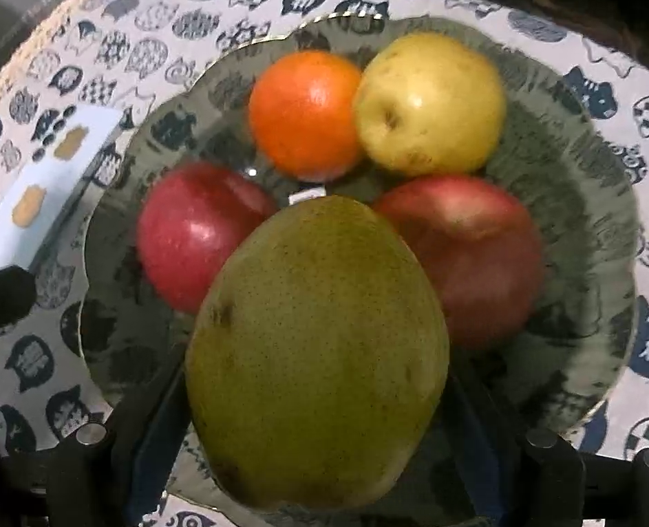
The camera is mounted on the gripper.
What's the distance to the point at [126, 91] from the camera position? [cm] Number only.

28.5

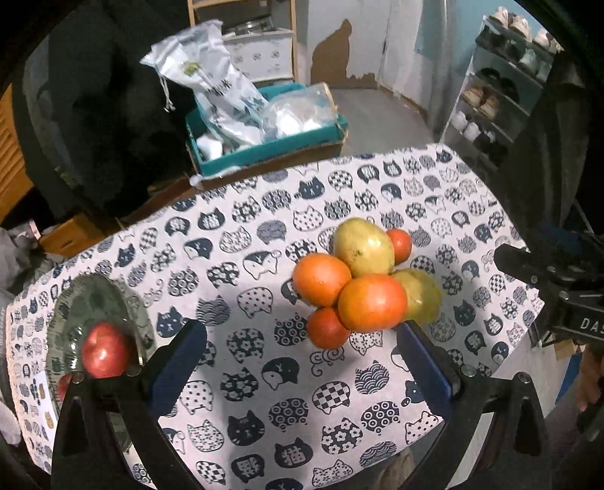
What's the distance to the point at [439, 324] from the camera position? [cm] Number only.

24.4

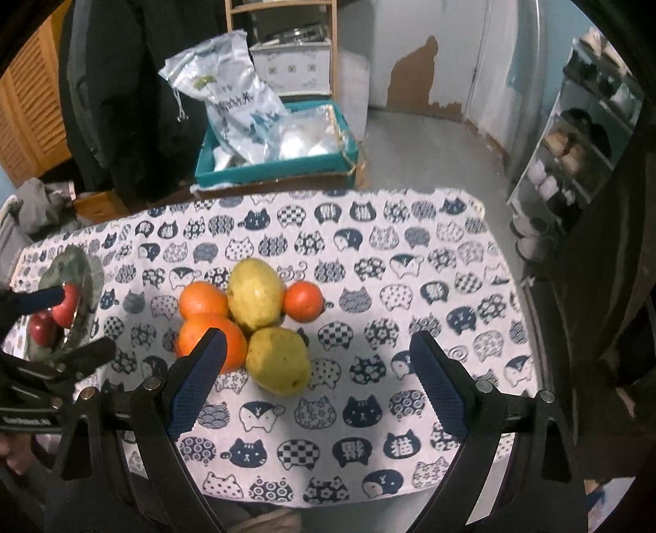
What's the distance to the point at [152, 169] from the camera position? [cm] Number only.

58.3

